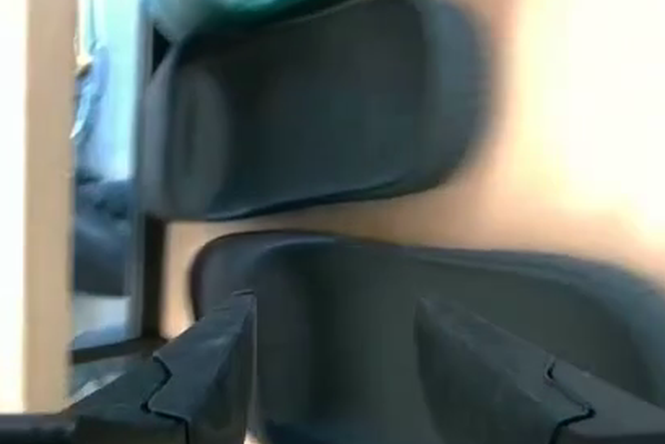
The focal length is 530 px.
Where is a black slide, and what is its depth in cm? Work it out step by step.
Position in the image: (317, 111)
Edge pixels: (299, 20), (324, 202)
Size in pixels = √((324 − 299)² + (202 − 20)²) = 184 px
True size ≈ 7.5 cm
Distance from the camera = focal length × true size / size in pixels = 530 × 7.5 / 184 = 21.6 cm
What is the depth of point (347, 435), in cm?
19.4
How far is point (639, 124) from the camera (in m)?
0.144
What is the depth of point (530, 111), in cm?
16.7
